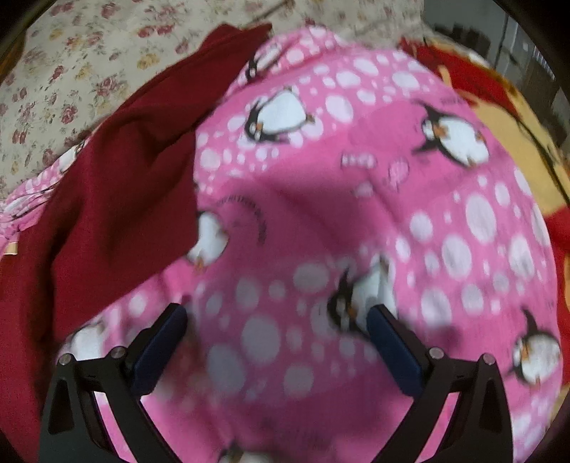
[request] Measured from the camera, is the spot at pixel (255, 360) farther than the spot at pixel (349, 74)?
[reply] No
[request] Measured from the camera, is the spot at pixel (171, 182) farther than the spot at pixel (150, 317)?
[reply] Yes
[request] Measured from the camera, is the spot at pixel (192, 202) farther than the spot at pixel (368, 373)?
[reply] Yes
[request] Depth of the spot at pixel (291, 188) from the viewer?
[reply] Somewhere near 13.4 cm.
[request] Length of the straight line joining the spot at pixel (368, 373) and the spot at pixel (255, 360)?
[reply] approx 5.3 cm
